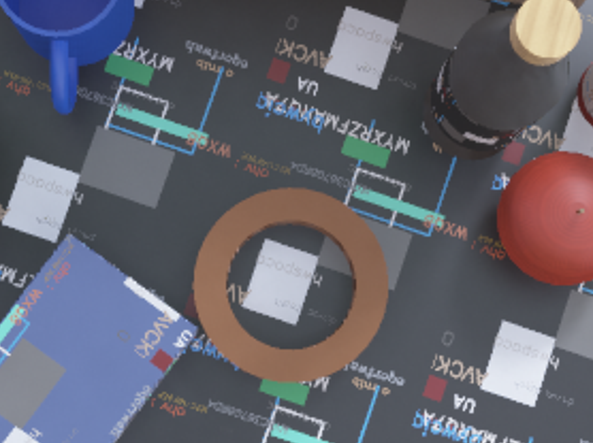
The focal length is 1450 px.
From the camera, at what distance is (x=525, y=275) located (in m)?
0.878

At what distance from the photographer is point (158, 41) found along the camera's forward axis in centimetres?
88.4

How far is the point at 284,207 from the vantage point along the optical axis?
853mm

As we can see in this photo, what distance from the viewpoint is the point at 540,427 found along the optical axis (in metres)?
0.869

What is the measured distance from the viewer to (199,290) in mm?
847

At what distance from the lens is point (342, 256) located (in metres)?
0.875

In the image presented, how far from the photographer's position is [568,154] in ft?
2.733
